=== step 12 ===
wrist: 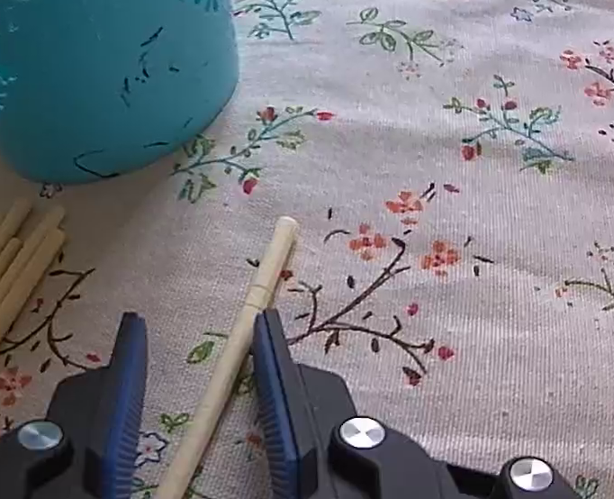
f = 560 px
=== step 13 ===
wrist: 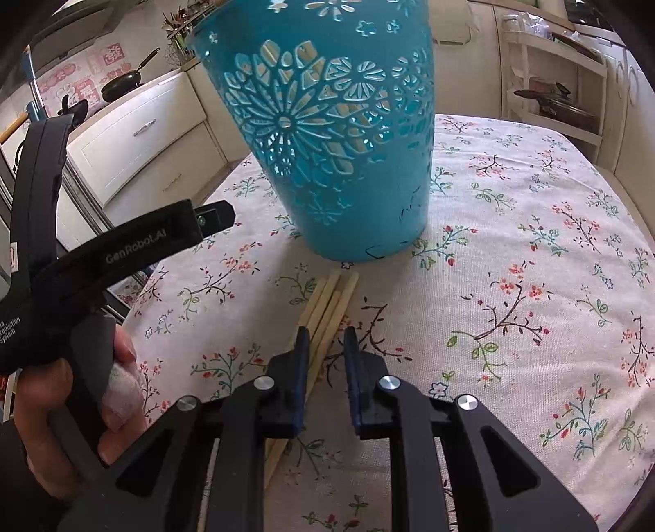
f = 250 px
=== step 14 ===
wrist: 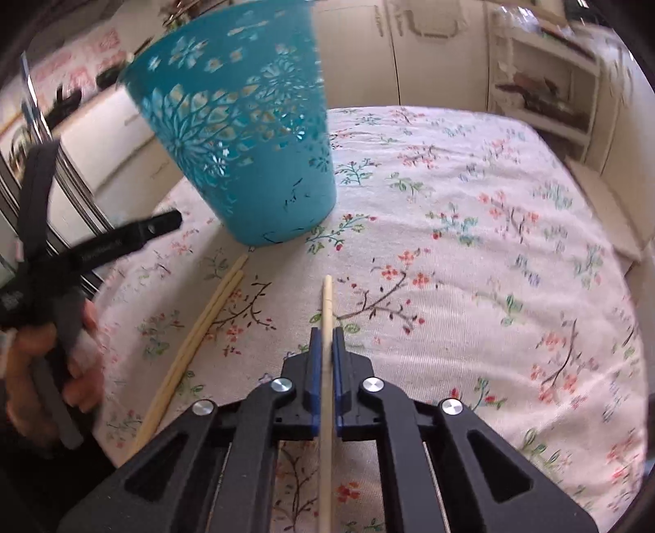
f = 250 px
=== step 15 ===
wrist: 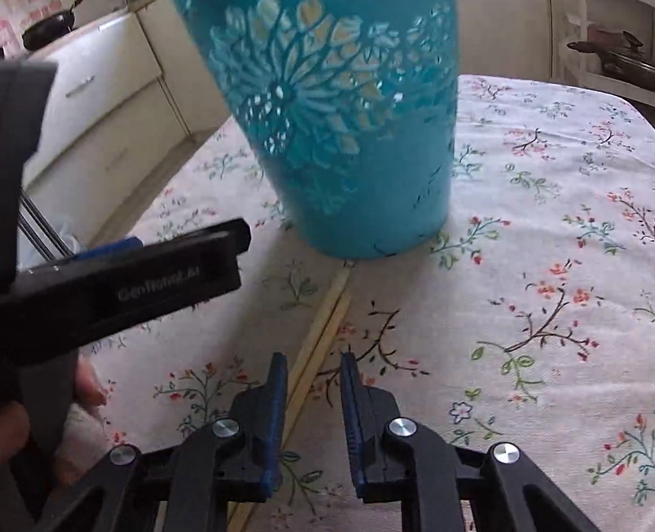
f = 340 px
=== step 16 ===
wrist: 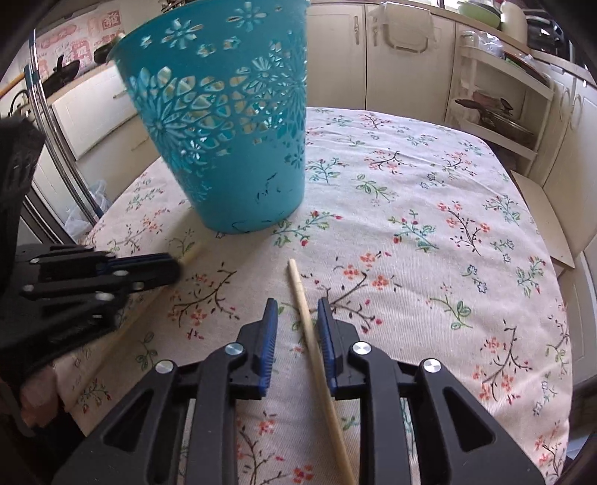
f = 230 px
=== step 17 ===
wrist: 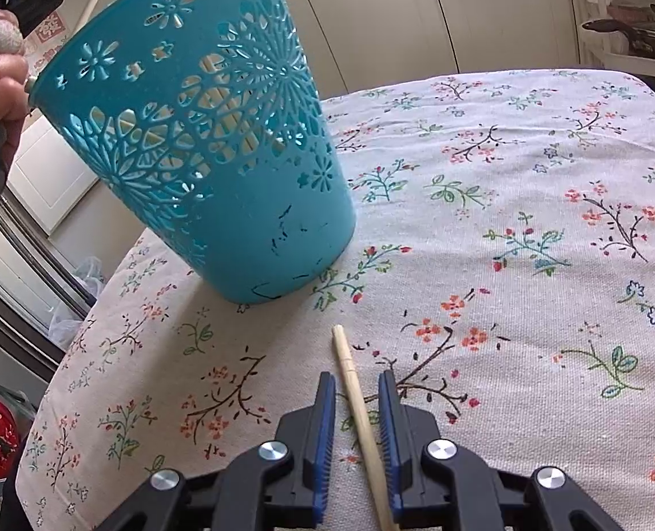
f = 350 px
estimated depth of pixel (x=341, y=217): 18.7 cm.
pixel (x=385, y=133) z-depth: 26.9 cm.
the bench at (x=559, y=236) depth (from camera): 13.8 cm.
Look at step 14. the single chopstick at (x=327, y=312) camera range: 13.4 cm.
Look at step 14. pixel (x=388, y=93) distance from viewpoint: 81.2 cm.
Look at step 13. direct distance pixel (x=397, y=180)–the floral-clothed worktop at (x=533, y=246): 11.2 cm.
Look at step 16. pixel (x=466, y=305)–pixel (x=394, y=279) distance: 5.4 cm.
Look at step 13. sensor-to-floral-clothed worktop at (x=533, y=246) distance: 13.1 cm.
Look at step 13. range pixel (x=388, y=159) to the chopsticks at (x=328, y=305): 8.6 cm.
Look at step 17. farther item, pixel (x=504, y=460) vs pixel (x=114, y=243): Pixel (x=114, y=243).
